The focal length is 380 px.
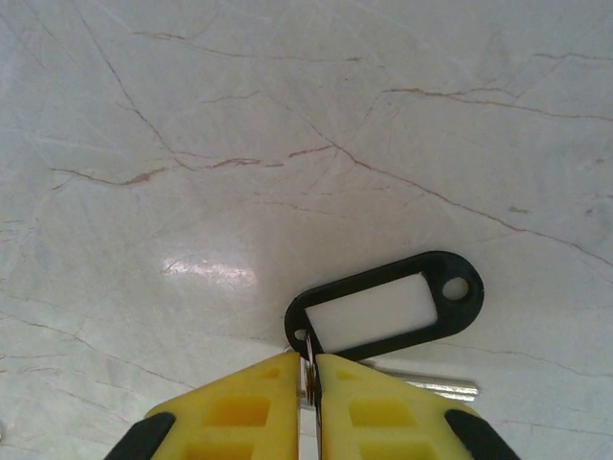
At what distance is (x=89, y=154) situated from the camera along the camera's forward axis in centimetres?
8.9

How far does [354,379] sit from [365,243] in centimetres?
3.0

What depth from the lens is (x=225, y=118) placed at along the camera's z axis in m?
0.082

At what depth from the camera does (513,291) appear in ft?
0.290

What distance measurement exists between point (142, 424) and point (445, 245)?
0.070m

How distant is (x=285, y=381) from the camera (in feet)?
0.245

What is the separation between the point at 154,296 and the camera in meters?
0.102

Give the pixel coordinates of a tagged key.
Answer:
(431, 388)

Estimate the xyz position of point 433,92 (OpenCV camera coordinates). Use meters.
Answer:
(0.026, -0.028, 0.075)

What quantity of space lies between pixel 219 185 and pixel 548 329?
0.284ft

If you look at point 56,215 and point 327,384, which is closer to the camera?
point 327,384

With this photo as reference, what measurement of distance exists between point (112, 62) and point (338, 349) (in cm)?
8.7

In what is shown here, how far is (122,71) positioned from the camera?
0.266 feet

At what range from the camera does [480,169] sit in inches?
3.12

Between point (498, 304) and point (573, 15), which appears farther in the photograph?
point (498, 304)

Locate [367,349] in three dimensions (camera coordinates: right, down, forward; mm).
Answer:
(17, 31, 99)

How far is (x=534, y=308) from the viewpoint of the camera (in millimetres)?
89
